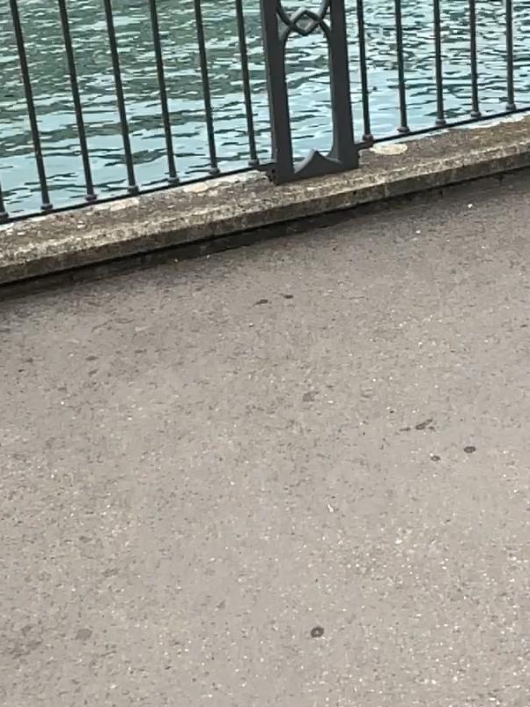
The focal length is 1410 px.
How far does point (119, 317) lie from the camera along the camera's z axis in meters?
3.68

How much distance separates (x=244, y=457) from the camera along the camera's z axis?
118 inches

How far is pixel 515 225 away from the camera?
13.2ft

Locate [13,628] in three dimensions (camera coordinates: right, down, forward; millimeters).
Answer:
(-441, 479, 2547)

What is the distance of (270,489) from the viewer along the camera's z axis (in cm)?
287

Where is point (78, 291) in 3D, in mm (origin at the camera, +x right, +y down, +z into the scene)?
(-505, -170, 3856)

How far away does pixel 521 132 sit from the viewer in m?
4.51

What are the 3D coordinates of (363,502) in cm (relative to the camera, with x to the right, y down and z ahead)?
(19, 29, 279)

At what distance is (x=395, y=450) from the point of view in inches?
117

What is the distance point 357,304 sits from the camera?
3.62 meters

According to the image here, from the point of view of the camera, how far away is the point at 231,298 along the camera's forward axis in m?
3.73

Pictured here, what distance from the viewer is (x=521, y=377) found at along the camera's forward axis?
126 inches
